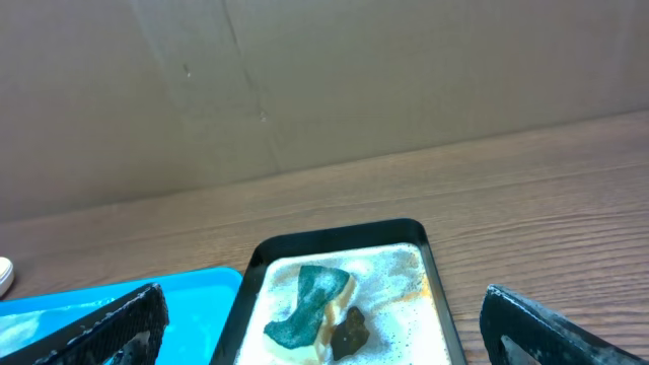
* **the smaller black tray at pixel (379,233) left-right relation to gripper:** right
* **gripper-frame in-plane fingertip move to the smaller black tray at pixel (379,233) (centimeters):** right: 6; down: 13
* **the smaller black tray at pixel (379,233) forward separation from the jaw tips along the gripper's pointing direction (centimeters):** 24
